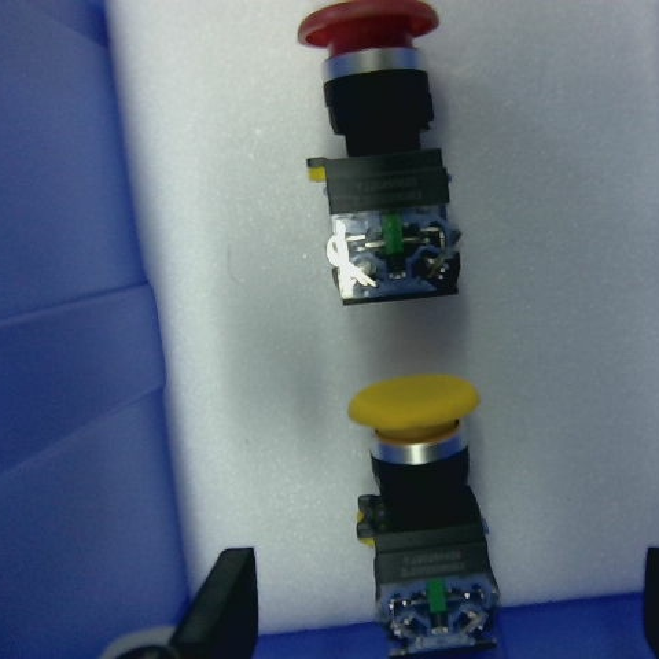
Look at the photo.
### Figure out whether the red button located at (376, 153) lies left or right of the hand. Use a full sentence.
The red button located at (376, 153) lies to the gripper's left.

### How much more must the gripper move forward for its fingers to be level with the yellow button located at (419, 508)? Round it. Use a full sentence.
The approach depth from the fingertips to the yellow button located at (419, 508) is about 2 cm.

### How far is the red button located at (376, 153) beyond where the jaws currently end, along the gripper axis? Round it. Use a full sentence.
The gripper's remaining advance to be level with the red button located at (376, 153) is 2 cm.

